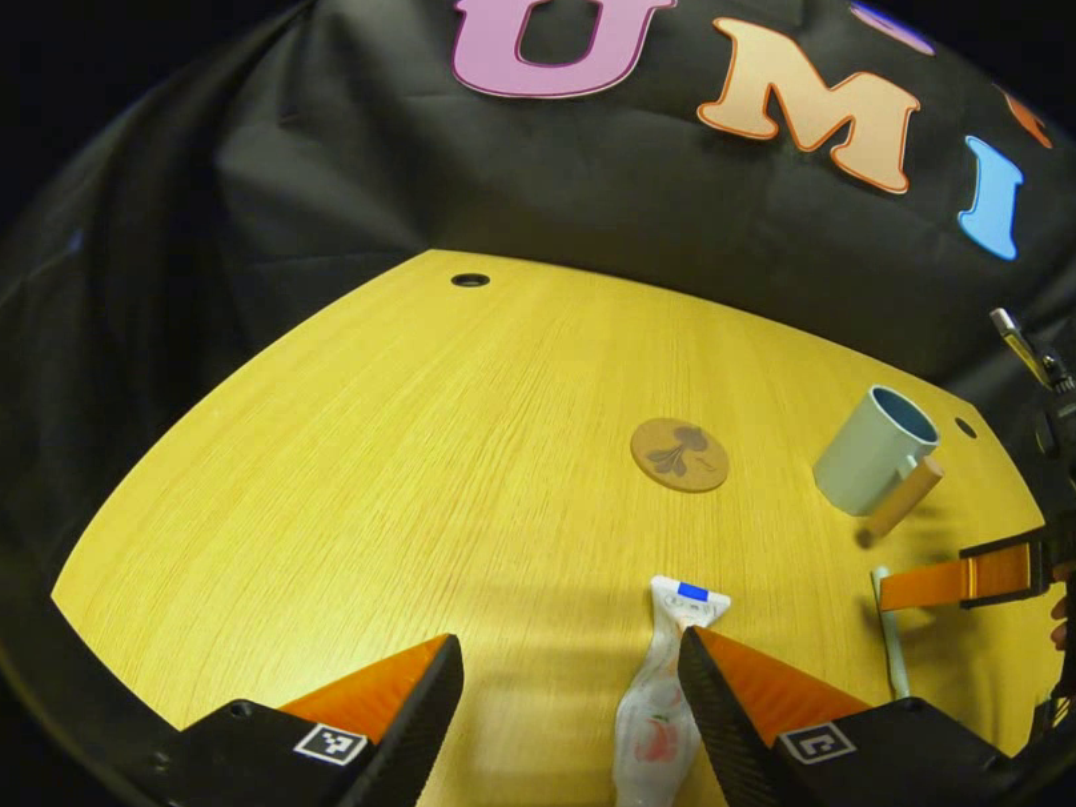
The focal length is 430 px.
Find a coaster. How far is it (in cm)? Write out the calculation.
Location: (677, 452)
Endpoints: (631, 439), (727, 471)
Span in the image = sqrt((727 - 631)**2 + (471 - 439)**2) = 101 px
Actual span ~ 8.3 cm
Depth = focal length * actual span / span in the image = 430 * 8.3 / 101 = 35.3 cm
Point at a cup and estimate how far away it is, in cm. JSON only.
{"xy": [890, 434], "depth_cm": 25.0}
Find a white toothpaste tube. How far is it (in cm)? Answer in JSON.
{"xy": [654, 714], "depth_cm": 17.4}
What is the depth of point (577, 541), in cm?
26.1
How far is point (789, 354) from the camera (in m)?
0.518
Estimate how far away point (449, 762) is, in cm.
15.2
